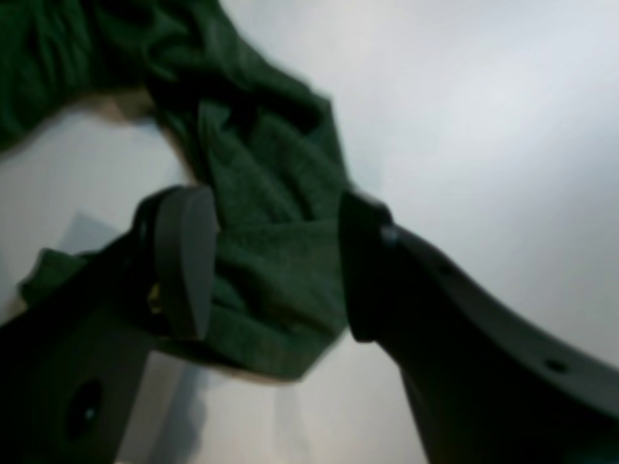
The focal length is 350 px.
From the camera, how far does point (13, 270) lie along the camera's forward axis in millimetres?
208

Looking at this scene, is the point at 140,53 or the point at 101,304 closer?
the point at 101,304

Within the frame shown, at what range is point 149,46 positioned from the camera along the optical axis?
196 millimetres

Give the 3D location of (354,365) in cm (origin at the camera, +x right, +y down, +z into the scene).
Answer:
(2.6, 8.0, 21.5)

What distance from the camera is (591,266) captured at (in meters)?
0.230

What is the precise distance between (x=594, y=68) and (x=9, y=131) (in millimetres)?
372

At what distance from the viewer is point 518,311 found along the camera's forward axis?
224 mm

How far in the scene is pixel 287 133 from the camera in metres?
0.210

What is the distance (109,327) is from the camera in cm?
6.9

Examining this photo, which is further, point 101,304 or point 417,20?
point 417,20

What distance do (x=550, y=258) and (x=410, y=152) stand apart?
0.106 m

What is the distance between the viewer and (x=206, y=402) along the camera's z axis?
0.682ft

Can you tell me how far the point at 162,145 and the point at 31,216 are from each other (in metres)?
0.096

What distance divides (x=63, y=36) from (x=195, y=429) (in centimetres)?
24.9

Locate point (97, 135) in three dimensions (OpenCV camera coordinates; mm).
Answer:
(-138, -63, 217)

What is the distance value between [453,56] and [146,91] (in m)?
0.199

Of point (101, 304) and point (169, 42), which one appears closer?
point (101, 304)

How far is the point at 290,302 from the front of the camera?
192mm

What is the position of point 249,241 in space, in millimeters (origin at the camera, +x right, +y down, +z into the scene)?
(-34, 6, 196)

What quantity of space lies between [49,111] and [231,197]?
136 mm

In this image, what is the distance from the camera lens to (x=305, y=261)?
203 millimetres
